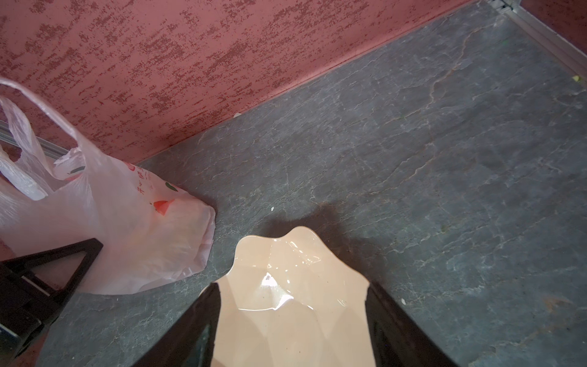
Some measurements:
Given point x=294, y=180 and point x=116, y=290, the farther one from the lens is point x=294, y=180.
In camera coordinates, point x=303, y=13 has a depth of 40.3 cm.
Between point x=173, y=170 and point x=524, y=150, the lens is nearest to point x=524, y=150.
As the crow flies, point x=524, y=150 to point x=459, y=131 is 7.0 cm.
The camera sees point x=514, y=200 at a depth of 24.0 cm.
